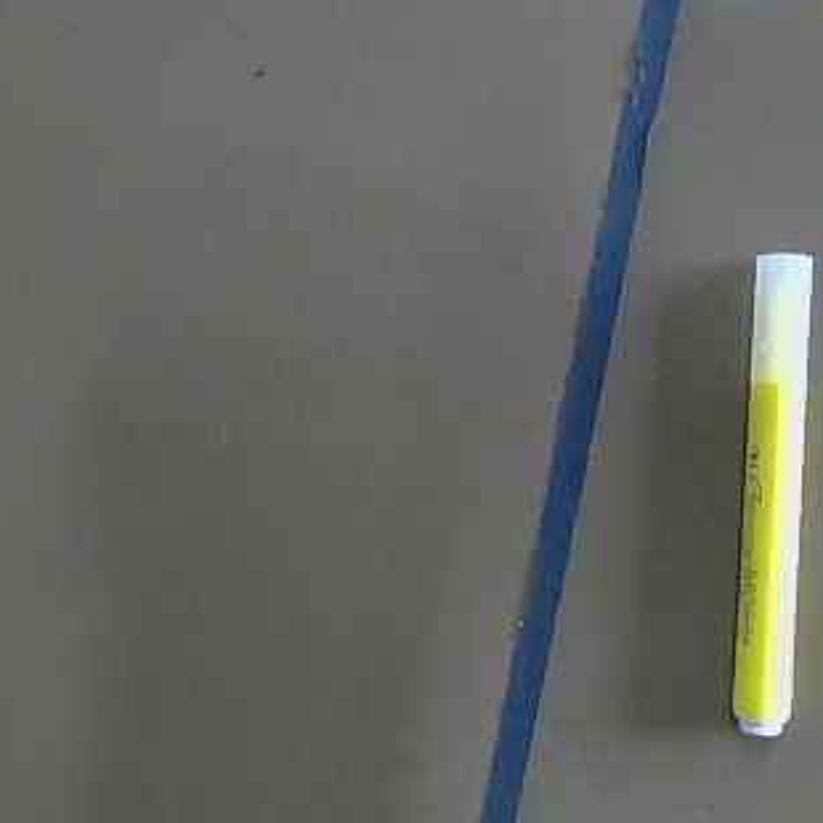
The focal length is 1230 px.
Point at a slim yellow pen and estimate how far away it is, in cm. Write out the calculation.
Pixel: (771, 497)
Edge pixels: (760, 736), (784, 254)
Apparent size = sqrt((784 - 760)^2 + (736 - 254)^2) = 483 px
Real size ≈ 13.4 cm
Distance from the camera = focal length * real size / apparent size = 1230 * 13.4 / 483 = 34.1 cm
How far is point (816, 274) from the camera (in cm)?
35.2
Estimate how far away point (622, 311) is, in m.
0.353
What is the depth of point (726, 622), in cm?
35.1
